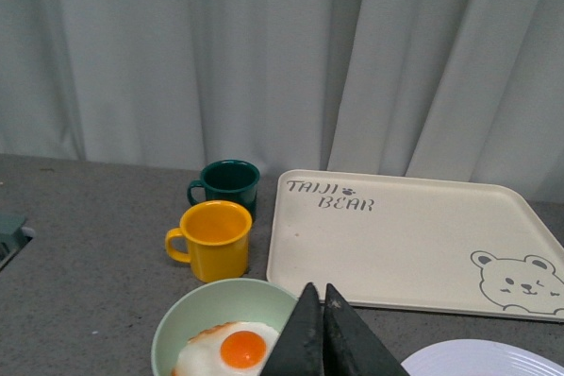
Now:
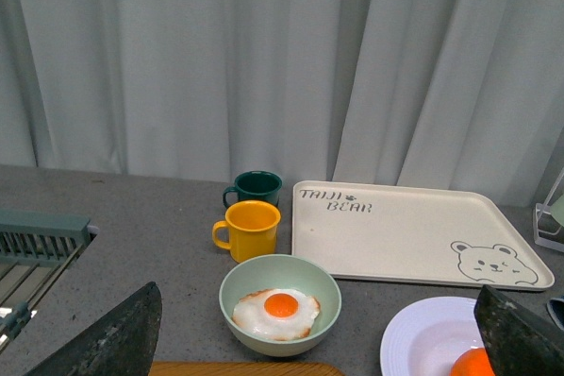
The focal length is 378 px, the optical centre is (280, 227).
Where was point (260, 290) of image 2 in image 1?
[219, 324]
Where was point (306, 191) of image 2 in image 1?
[295, 182]
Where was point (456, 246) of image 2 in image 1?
[478, 257]
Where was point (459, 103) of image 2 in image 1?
[489, 74]
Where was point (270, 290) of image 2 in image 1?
[232, 324]
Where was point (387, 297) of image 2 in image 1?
[386, 330]
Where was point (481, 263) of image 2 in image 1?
[509, 281]
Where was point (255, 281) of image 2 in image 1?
[211, 313]
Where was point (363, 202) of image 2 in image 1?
[364, 198]
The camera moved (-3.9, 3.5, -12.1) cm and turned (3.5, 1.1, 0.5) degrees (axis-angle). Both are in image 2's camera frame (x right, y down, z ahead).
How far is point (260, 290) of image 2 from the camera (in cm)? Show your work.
Match in image 1: (219, 324)
Lens distortion: small
Corrected for the turn = (219, 324) rotated by (-3.5, -1.1, -0.5) degrees = (211, 350)
Parallax in y = 350 − 290 = 60 px
Pixels from centre = 350 − 227 = 123 px
Depth = (focal length × move down − pixels from centre × move ahead) / parallax = (378 × 3.5 − 123 × (-12.1)) / 60 = (1323 − (-1488.3)) / 60 = 2811.3 / 60 = 46.9 cm
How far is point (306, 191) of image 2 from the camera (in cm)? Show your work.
Match in image 1: (295, 182)
Lens distortion: small
Corrected for the turn = (295, 182) rotated by (-3.5, -1.1, -0.5) degrees = (287, 205)
Parallax in x = 287 − 306 = -19 px
Pixels from centre = 287 − 280 = 7 px
Depth = (focal length × move right − pixels from centre × move ahead) / parallax = (378 × (-3.9) − 7 × (-12.1)) / (-19) = (-1474.2 − (-84.7)) / (-19) = -1389.5 / (-19) = 73.1 cm
